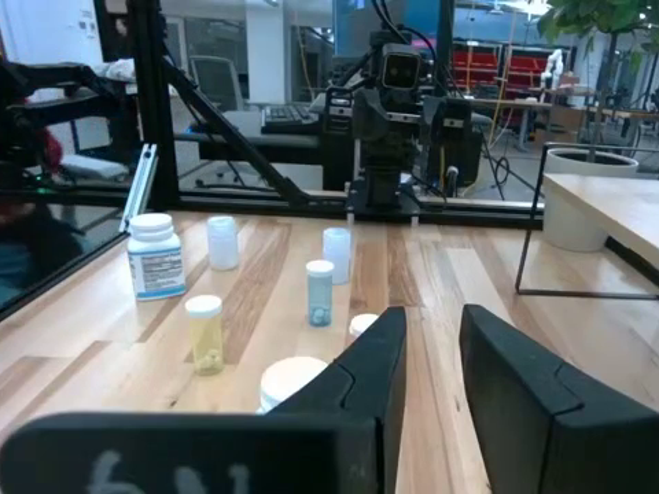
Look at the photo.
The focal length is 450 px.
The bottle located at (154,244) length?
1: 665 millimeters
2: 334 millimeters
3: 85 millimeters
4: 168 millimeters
3: 85 millimeters
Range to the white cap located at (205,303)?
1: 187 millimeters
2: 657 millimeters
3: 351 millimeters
3: 351 millimeters
